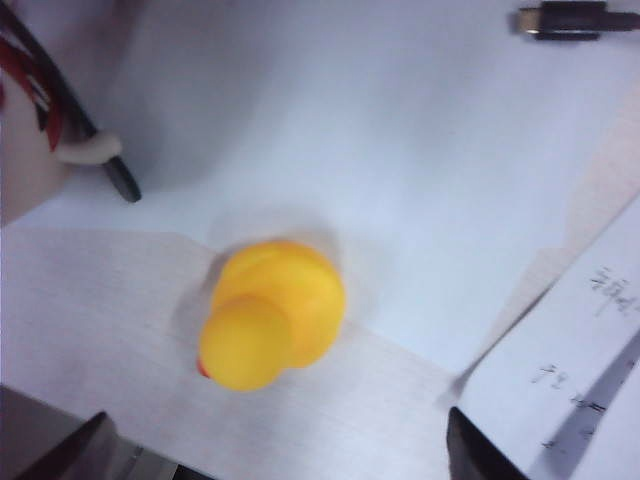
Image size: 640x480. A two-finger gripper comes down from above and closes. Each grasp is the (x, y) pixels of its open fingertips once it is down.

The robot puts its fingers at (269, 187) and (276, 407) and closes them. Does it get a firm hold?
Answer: Yes

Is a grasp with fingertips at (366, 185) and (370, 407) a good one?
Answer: No

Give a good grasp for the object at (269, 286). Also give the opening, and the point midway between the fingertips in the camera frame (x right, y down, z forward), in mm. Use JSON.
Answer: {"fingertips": [[188, 297], [375, 303]], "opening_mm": 66, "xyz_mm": [-16, 22, 161]}

